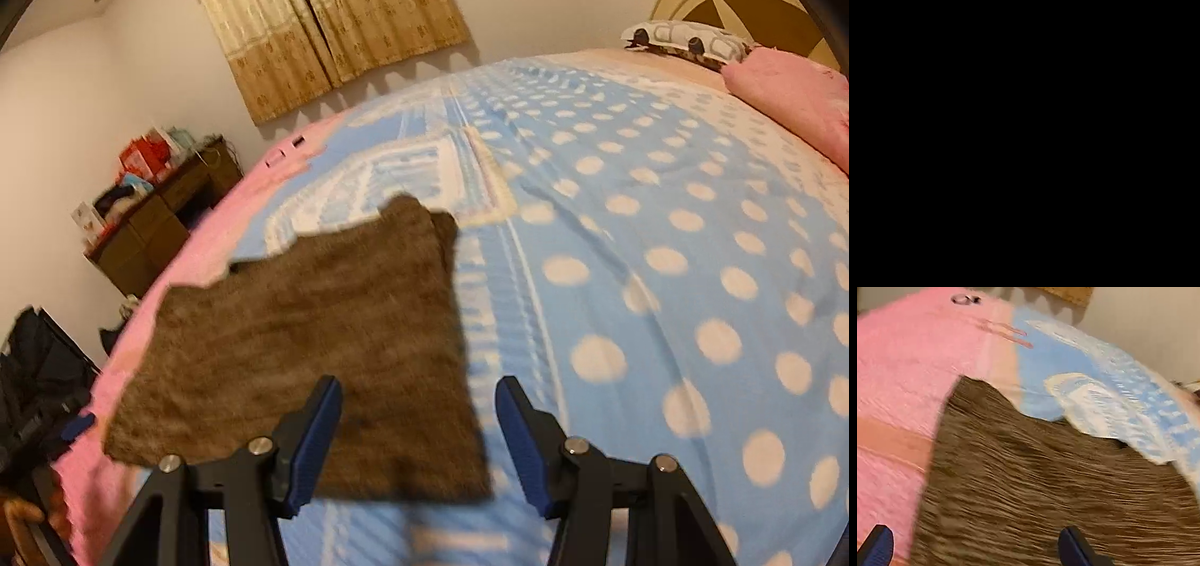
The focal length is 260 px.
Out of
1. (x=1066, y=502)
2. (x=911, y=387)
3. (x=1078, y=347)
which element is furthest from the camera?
(x=1078, y=347)

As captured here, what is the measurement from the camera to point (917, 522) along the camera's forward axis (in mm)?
146

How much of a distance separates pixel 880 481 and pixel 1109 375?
675mm

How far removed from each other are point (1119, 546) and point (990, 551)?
0.126 metres

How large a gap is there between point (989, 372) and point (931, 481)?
9.48 inches

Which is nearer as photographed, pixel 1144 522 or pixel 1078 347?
pixel 1144 522

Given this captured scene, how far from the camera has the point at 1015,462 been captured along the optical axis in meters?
0.236

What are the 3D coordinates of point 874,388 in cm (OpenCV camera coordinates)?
(-15.9, -4.5, 24.1)

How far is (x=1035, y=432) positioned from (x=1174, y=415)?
65.6cm

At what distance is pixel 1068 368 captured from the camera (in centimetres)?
58.7

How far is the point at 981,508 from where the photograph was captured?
0.587ft

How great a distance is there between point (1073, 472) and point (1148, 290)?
212.8cm

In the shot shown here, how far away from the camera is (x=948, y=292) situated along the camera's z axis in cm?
85.9

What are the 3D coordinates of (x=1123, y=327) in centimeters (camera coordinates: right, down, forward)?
(81.0, -82.0, 197.6)

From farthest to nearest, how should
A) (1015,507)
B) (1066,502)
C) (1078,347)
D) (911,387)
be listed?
(1078,347), (911,387), (1066,502), (1015,507)

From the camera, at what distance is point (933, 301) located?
65.6cm

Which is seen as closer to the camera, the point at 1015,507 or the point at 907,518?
the point at 907,518

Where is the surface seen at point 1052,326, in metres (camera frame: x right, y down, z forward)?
(0.106, -0.388, 0.977)

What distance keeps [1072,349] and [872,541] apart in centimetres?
76.6

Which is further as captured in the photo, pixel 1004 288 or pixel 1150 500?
pixel 1004 288

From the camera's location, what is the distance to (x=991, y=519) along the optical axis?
17.6cm

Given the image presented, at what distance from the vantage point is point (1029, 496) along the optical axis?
212 mm

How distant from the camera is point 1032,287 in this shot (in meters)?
1.777
